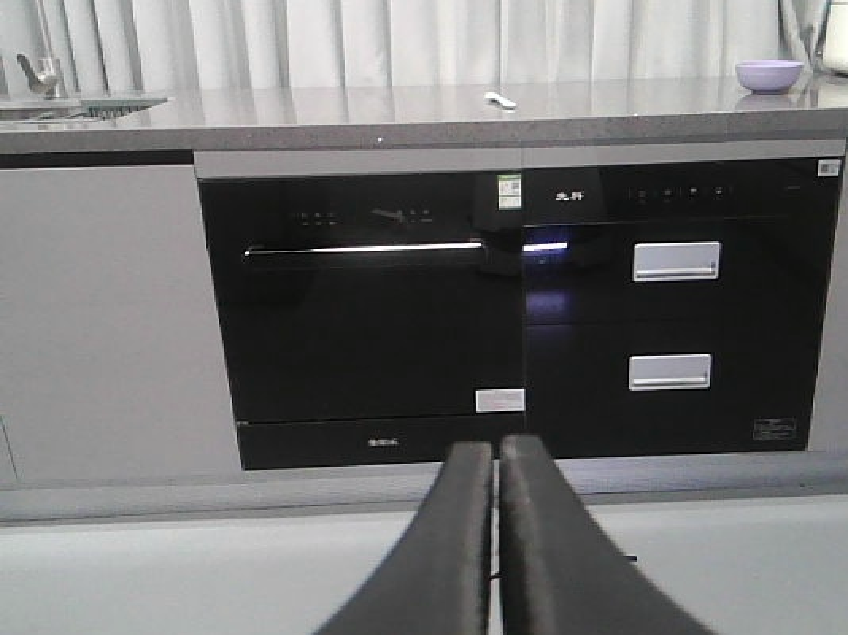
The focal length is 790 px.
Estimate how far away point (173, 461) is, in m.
1.621
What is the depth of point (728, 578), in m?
1.453
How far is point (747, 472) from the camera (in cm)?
168.9
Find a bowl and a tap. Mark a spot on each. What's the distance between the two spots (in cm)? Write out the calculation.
Bowl: pixel (767, 76), depth ≈ 156.1 cm
Tap: pixel (43, 76), depth ≈ 179.6 cm
Difference across the image ≈ 154.6 cm
Depth difference = 179.6 - 156.1 = 23.5 cm
Total distance = √(difference across the image² + depth difference²) = √(154.6² + 23.5²) = 156.4 cm
